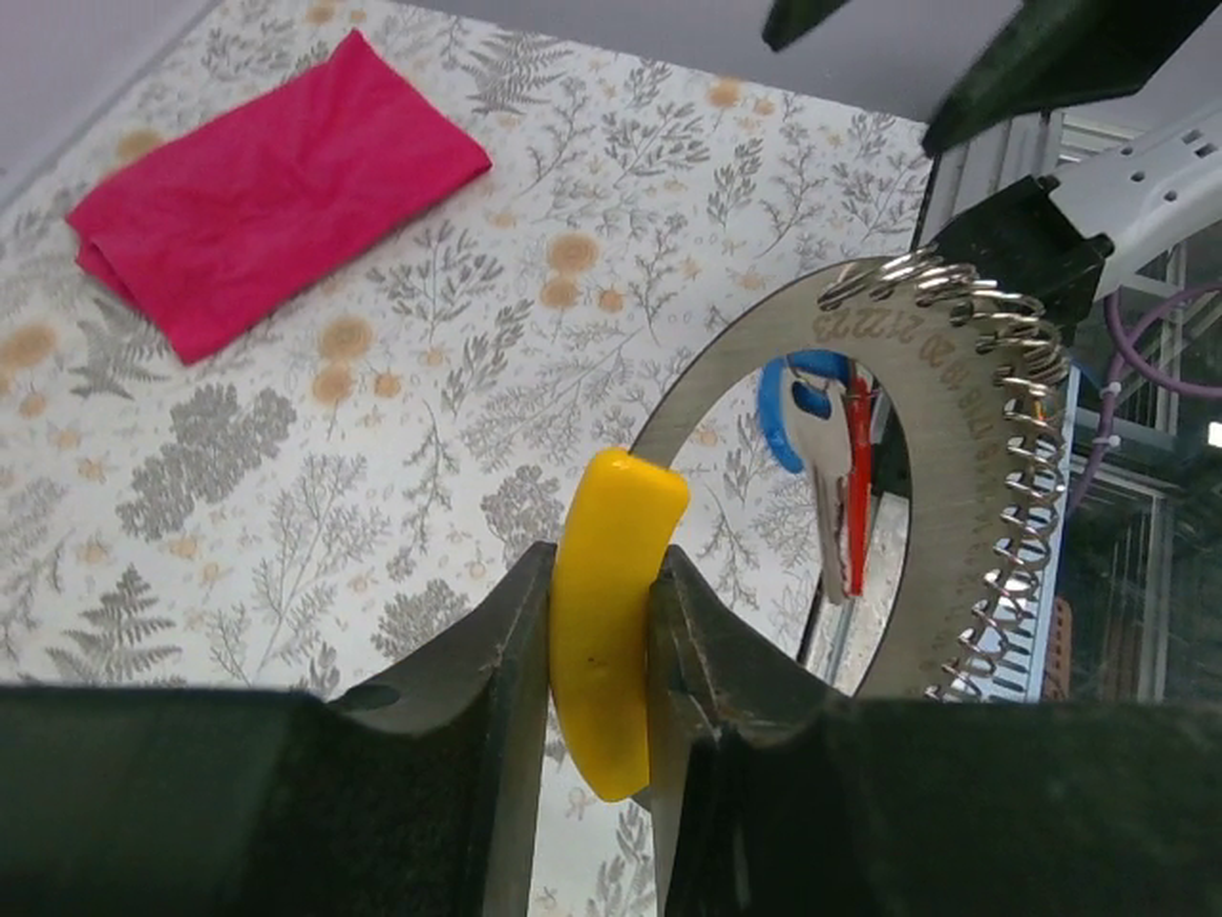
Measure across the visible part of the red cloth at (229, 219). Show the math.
Real size ≈ 29.4 cm
Edge pixels: (119, 293), (418, 93)
Size in pixels = sqrt((418 - 119)^2 + (293 - 93)^2) = 360 px
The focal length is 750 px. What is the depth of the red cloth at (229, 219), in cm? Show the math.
Distance from the camera = focal length * real size / size in pixels = 750 * 29.4 / 360 = 61.2 cm
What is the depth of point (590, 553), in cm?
11.1
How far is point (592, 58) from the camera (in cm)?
68.3
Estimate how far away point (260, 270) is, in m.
0.55
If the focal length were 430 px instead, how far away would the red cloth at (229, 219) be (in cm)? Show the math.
Distance from the camera = focal length * real size / size in pixels = 430 * 29.4 / 360 = 35.1 cm
